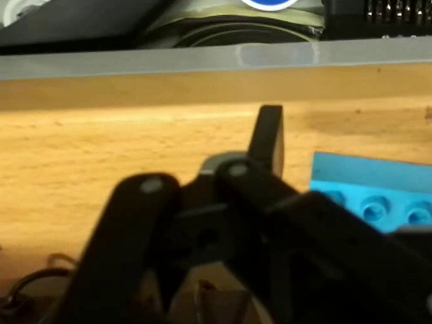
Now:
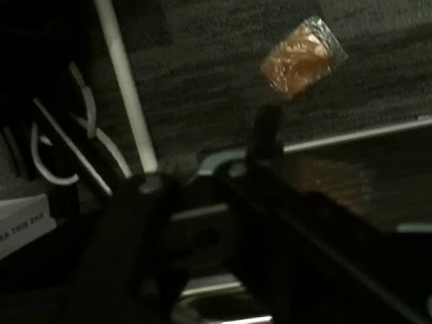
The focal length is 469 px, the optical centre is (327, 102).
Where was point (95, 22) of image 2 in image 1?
out of view
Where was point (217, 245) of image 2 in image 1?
on the gripper
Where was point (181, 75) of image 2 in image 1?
out of view
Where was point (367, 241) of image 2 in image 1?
on the gripper
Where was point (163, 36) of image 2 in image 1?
out of view
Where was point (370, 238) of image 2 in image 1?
on the gripper
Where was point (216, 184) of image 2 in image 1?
on the gripper
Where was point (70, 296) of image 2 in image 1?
on the gripper
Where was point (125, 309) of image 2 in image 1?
on the gripper
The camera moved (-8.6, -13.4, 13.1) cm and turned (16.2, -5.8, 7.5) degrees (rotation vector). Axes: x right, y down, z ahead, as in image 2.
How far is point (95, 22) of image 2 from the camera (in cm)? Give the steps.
Match in image 1: out of view, so can't triangulate
Depth by eye ~ 99.4 cm
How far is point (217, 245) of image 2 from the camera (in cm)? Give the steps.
Match in image 1: it moves with the camera, so can't triangulate
Depth by eye ~ 11.6 cm
